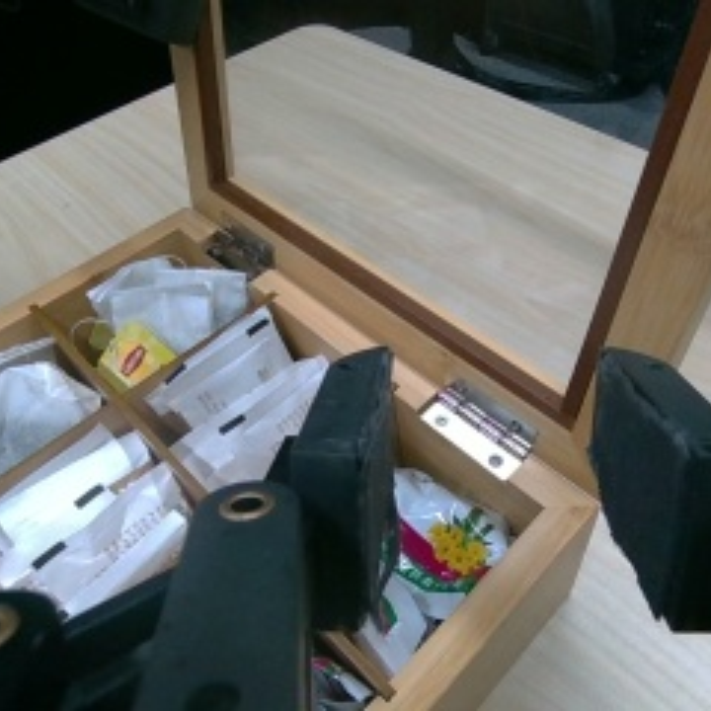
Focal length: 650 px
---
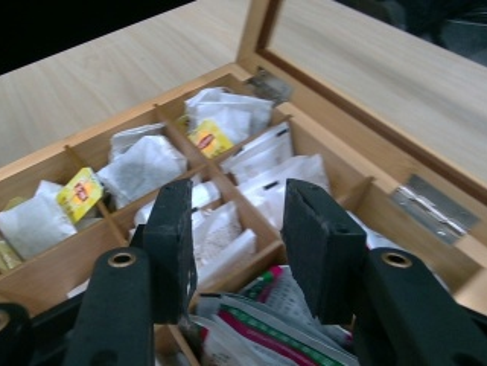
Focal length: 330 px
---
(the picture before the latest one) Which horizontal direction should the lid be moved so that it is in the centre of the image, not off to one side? Left.
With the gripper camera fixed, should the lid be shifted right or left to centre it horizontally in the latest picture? Left.
